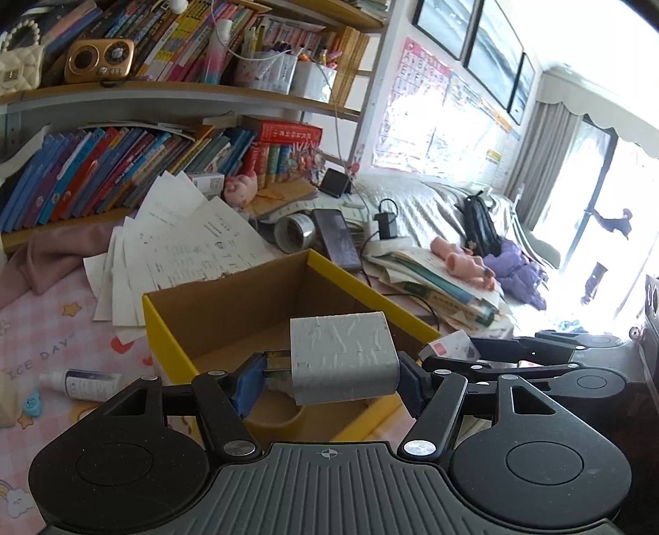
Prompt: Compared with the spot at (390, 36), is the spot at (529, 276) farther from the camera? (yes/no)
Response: yes

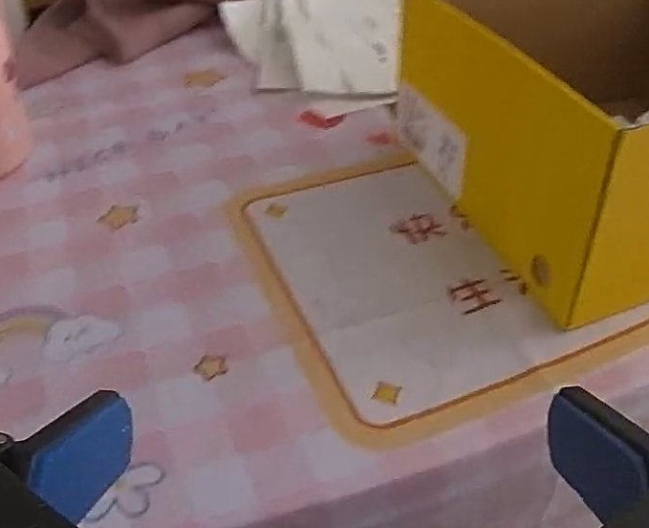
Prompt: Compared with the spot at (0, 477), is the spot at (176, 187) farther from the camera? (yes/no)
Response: yes

